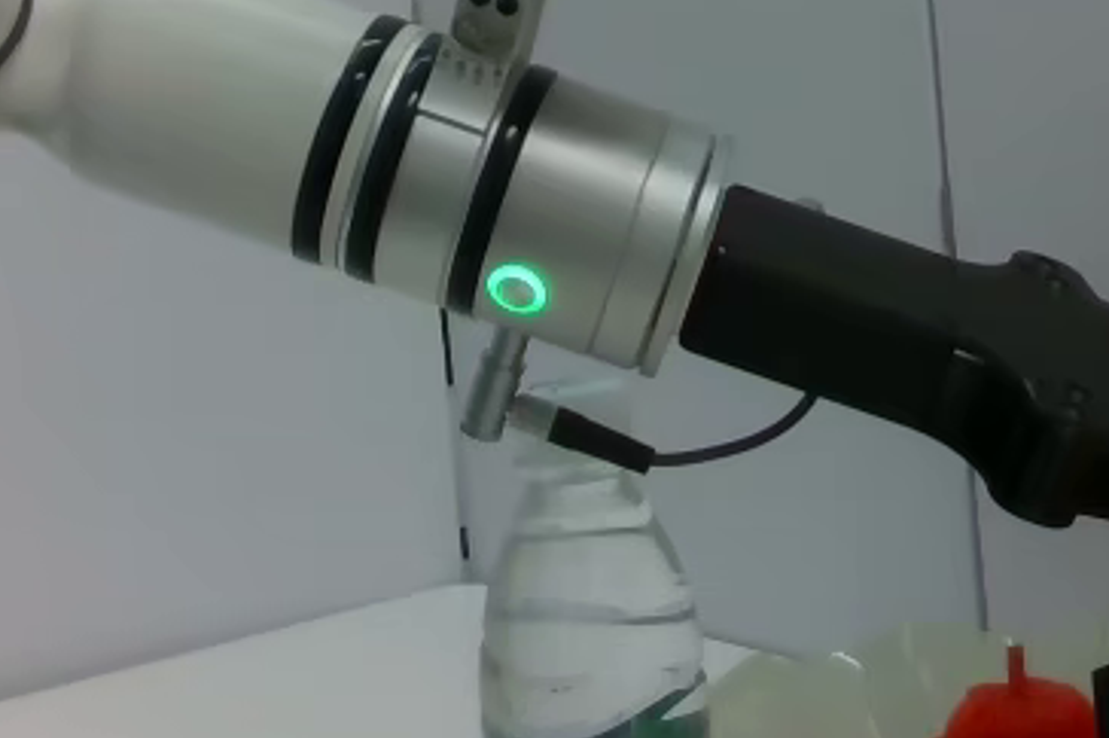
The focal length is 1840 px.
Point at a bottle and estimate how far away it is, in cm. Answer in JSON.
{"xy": [592, 648], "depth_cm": 48.1}
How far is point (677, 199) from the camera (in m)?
0.406
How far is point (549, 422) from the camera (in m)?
0.480
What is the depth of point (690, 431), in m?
0.908
